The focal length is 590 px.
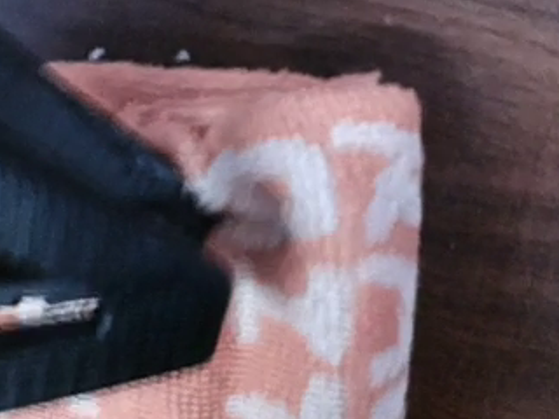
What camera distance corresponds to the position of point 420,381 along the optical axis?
9.9 centimetres

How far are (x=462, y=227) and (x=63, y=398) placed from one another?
0.218ft

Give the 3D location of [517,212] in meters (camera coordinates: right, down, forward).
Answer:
(0.039, 0.000, 0.091)

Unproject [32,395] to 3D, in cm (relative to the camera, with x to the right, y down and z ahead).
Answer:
(-3.1, 2.2, 6.6)

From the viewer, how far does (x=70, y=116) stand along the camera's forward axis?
7.9 cm

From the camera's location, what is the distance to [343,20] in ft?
0.327

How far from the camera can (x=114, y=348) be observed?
6.8 cm

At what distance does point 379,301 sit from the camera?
0.077 meters

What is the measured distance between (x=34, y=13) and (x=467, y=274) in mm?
109

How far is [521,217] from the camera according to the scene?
9.1cm

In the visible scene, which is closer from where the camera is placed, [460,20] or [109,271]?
[109,271]

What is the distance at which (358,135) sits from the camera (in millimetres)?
76

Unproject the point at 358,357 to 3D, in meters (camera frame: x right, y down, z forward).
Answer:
(0.010, 0.019, 0.076)

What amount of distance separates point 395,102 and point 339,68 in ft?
0.082

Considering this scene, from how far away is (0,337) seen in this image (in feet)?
0.215

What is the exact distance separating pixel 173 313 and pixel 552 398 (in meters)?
0.066

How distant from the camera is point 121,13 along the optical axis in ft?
0.381

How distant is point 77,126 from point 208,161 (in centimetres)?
1.9

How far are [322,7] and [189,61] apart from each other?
0.091 feet

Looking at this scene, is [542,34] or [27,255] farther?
[542,34]

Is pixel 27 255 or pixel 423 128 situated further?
pixel 423 128
